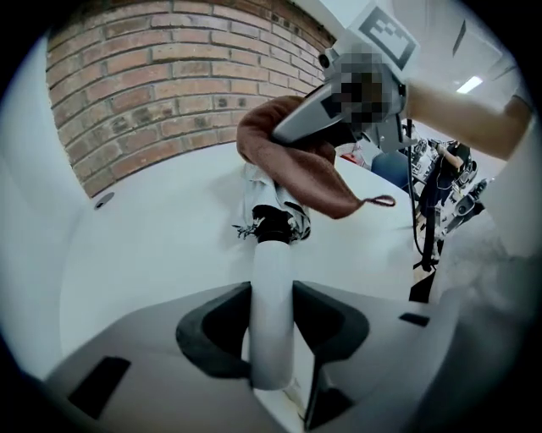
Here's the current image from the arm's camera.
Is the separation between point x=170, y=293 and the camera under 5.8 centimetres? No
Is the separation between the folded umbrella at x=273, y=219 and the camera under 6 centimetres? No
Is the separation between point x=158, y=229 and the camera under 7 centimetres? No
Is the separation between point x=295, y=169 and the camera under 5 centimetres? No
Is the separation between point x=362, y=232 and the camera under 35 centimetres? Yes
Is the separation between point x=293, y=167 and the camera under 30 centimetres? Yes
